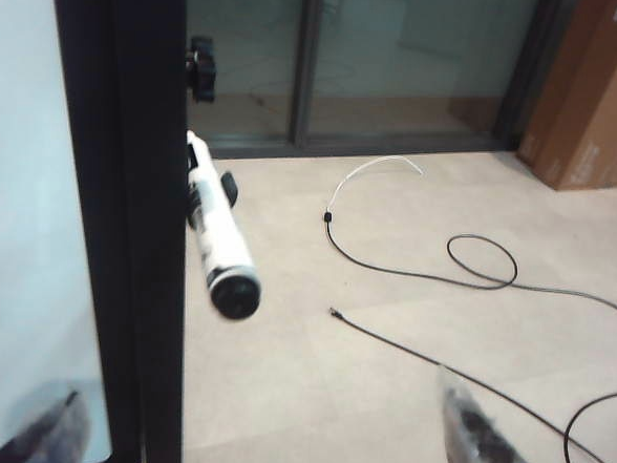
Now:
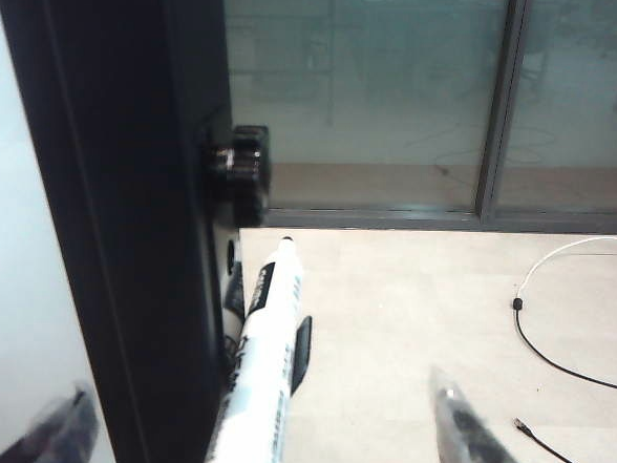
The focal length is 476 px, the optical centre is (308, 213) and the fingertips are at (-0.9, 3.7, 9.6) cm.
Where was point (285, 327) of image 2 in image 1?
[216, 176]
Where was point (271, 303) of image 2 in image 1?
[200, 164]
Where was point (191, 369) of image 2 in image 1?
[171, 195]
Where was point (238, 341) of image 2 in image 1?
[189, 186]
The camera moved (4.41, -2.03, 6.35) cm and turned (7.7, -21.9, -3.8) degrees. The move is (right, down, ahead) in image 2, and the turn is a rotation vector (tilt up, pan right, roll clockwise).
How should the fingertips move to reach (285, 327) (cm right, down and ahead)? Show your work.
In image 1: (216, 176)
Lens distortion: small
Corrected for the turn = (216, 176) rotated by (-7.7, 21.9, 3.8) degrees = (401, 241)
Shift in x = 401 − 285 = 116 px
Pixels from centre = 401 − 308 = 93 px
Depth = (focal length × move right − pixels from centre × move ahead) ÷ shift = (476 × 4.41 − 93 × 6.35) ÷ 116 = (2099.16 − 590.55) ÷ 116 = 1508.61 ÷ 116 = 13.0 cm
Right of the camera = (x − centre x) × depth ÷ focal length = (285 − 308) × 13.0 ÷ 476 = -0.6 cm
Down from the camera = (y − centre y) × depth ÷ focal length = (327 − 213) × 13.0 ÷ 476 = 3.1 cm
Offset = (right, down, depth) − fingertips = (-0.6, 3.1, 13.0) − (-0.9, 3.7, 9.6) = (0.3, -0.6, 3.4) cm
Between the fingers? no
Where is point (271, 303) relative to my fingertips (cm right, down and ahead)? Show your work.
In image 1: (200, 164)
Lens distortion: small
Corrected for the turn = (200, 164) rotated by (-7.7, 21.9, 3.8) degrees = (386, 228)
Shift in x = 386 − 271 = 115 px
Pixels from centre = 386 − 308 = 78 px
Depth = (focal length × move right − pixels from centre × move ahead) ÷ shift = (476 × 4.41 − 78 × 6.35) ÷ 115 = (2099.16 − 495.3) ÷ 115 = 1603.86 ÷ 115 = 13.9 cm
Right of the camera = (x − centre x) × depth ÷ focal length = (271 − 308) × 13.9 ÷ 476 = -1.1 cm
Down from the camera = (y − centre y) × depth ÷ focal length = (303 − 213) × 13.9 ÷ 476 = 2.6 cm
Offset = (right, down, depth) − fingertips = (-1.1, 2.6, 13.9) − (-0.9, 3.7, 9.6) = (-0.2, -1.1, 4.3) cm
Between the fingers? no
